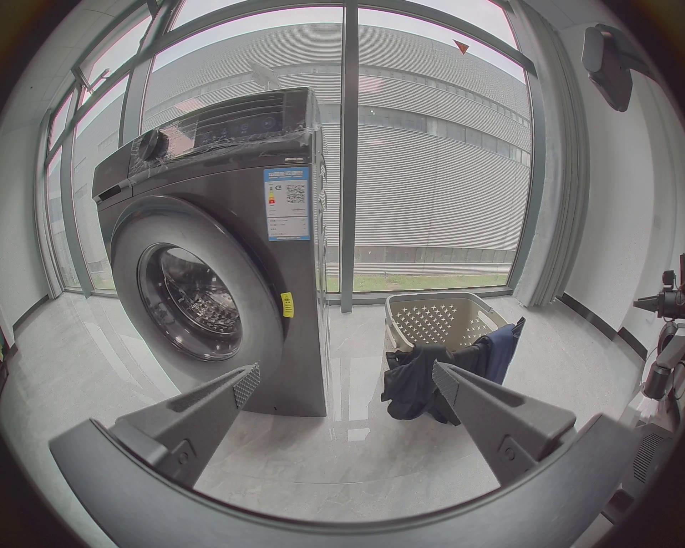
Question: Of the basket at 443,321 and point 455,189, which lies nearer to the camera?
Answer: the basket at 443,321

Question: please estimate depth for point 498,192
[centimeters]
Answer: approximately 100.3cm

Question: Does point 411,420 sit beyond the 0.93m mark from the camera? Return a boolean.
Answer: false

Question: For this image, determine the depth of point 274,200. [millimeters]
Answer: approximately 254mm

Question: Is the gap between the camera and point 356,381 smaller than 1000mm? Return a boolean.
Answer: true

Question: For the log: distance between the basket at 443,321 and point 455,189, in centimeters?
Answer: approximately 84.8cm

